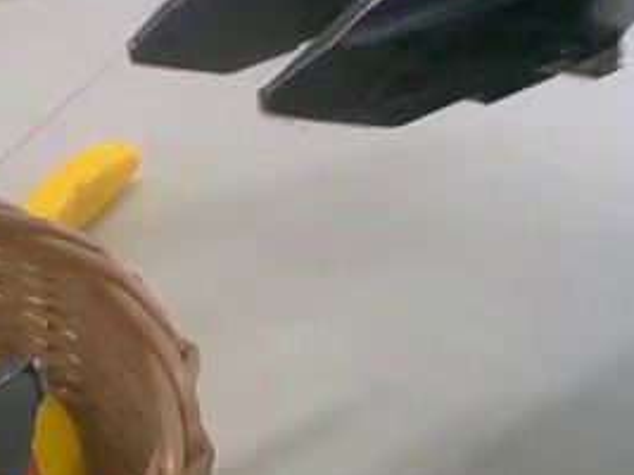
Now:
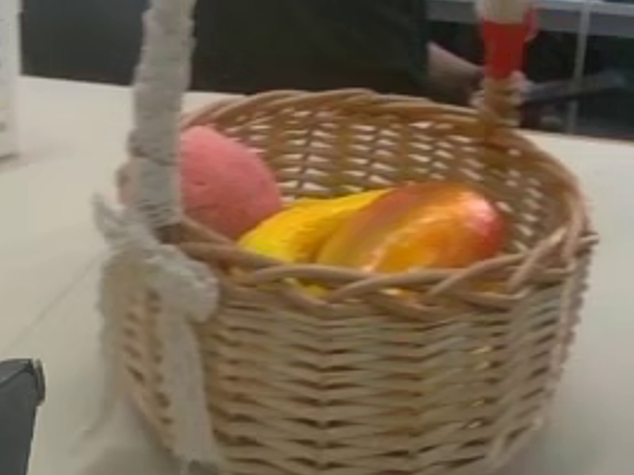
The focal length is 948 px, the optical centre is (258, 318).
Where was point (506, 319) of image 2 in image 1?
moved
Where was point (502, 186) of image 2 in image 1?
moved
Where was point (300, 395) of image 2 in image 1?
moved
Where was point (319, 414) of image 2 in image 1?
moved
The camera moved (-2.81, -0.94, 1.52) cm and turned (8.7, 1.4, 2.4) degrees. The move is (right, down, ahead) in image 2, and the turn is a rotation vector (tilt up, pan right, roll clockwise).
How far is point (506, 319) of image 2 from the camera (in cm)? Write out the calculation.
Match in image 1: it moved, so can't triangulate
Estimated depth ≈ 29.9 cm
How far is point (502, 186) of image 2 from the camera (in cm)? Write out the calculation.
Match in image 1: it moved, so can't triangulate
Estimated depth ≈ 41.8 cm
